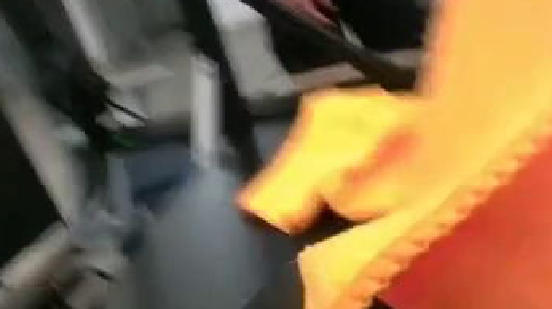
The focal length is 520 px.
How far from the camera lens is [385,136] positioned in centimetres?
48.7

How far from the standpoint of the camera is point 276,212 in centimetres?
43.5

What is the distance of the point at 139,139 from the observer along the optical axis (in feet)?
2.625

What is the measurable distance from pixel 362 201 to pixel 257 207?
9.1cm

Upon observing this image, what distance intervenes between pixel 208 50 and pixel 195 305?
41.1cm

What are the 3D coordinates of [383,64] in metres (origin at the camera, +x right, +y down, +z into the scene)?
(0.132, -0.110, 0.656)

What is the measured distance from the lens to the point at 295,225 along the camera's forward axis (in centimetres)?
42.3

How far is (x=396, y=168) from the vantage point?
0.466 metres

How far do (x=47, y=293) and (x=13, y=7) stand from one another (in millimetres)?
539

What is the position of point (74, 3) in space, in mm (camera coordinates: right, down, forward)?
(-1715, -1270, 4382)

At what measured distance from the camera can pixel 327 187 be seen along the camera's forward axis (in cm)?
43.1

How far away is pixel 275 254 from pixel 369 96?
0.244 m

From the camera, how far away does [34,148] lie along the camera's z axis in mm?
2823

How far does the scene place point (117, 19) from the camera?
4.449 m

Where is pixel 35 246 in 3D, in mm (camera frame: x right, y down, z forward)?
(-1302, 498, 2694)

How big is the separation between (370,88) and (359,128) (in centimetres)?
19.1

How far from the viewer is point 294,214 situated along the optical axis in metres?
0.424

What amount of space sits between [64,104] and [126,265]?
42.7cm
